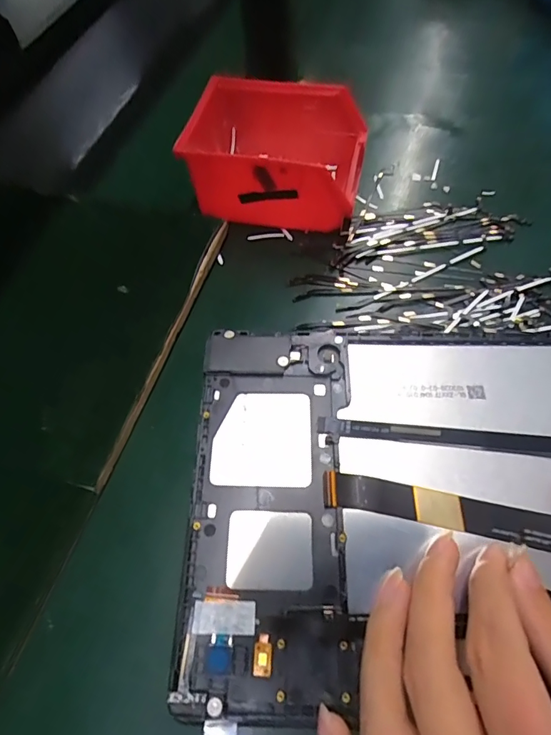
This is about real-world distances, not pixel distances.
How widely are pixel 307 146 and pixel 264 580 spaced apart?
37.8 cm

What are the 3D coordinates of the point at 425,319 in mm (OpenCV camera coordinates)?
(112, -36, 335)

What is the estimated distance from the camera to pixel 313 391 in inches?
7.96

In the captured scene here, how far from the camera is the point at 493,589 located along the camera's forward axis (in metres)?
0.14

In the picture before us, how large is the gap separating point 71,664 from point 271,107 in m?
0.42

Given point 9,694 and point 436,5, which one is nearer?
point 9,694

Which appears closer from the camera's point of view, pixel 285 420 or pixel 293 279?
pixel 285 420

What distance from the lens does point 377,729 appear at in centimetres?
13.2

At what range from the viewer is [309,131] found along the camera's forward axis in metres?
0.40

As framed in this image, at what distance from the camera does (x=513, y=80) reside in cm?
52.6

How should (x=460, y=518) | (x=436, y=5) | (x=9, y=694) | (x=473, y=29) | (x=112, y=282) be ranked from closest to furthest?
(x=460, y=518)
(x=9, y=694)
(x=112, y=282)
(x=473, y=29)
(x=436, y=5)

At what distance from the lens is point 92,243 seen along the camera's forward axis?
1.246 ft

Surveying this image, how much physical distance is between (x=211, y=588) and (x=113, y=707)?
0.13 meters

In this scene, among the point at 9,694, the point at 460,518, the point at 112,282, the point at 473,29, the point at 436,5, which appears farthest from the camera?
the point at 436,5

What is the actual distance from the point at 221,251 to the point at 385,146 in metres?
0.21

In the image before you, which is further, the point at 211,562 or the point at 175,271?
the point at 175,271

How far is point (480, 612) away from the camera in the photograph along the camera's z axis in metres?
0.14

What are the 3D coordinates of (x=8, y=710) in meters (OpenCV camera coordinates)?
(-0.132, 0.169, 0.221)

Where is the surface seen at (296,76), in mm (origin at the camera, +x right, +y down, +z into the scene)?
(23, -321, 492)

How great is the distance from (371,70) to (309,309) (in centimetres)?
45.9

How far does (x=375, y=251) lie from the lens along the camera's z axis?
1.219 feet

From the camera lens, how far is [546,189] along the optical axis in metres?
0.42

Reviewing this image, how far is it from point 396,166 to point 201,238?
20.3 cm
